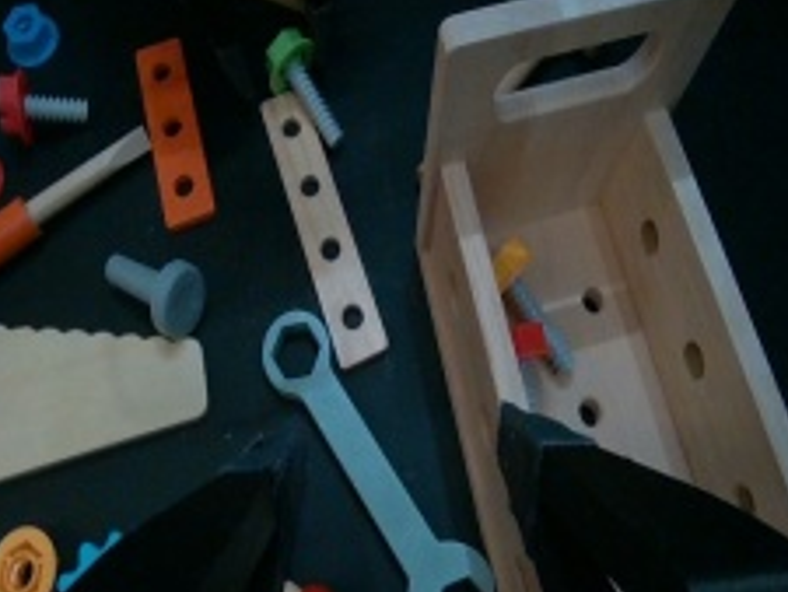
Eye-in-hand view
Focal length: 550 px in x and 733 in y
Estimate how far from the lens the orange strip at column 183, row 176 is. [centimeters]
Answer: Approx. 31.3 centimeters.
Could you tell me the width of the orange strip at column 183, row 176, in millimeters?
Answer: Approx. 26 millimeters.
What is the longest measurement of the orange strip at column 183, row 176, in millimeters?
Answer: Approx. 100 millimeters.
